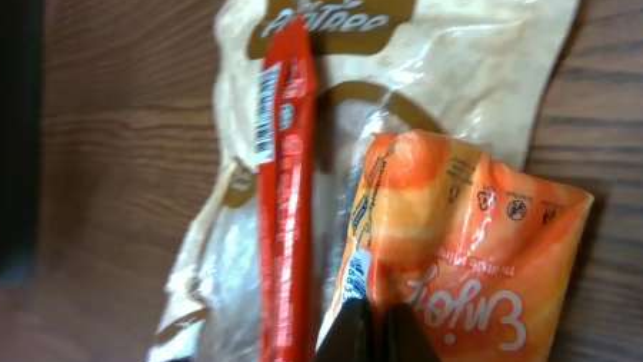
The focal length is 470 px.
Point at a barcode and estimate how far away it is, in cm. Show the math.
Location: (269, 76)
Endpoints: (263, 162), (269, 68)
Size in pixels = sqrt((269 - 263)^2 + (162 - 68)^2) = 94 px
Actual size ≈ 3.1 cm
Depth = focal length * actual size / size in pixels = 470 * 3.1 / 94 = 15.5 cm
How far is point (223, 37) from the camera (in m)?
0.19
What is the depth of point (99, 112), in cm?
30.7
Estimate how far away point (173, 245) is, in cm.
24.4
